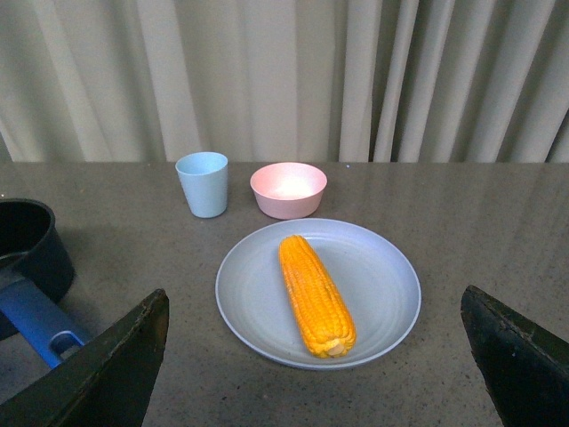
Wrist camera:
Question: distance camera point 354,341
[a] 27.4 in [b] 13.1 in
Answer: b

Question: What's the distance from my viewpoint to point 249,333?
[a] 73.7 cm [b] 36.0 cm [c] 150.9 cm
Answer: b

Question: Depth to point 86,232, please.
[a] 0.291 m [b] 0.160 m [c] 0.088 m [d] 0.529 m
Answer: d

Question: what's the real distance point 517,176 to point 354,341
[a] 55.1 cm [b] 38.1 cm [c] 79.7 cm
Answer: a

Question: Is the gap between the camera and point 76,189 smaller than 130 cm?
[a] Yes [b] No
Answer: a

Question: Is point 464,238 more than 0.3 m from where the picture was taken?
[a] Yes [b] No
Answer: a

